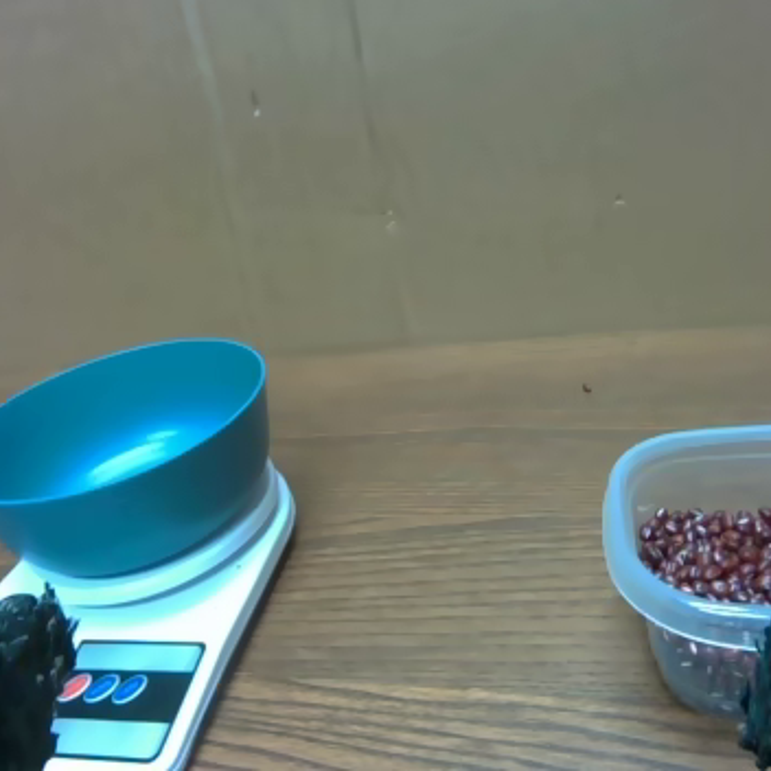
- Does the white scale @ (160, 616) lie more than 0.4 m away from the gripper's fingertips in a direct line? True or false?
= false
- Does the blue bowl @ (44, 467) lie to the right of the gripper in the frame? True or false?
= false
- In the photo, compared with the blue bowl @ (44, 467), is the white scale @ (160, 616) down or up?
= down
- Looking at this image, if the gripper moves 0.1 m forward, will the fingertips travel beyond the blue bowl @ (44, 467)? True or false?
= false
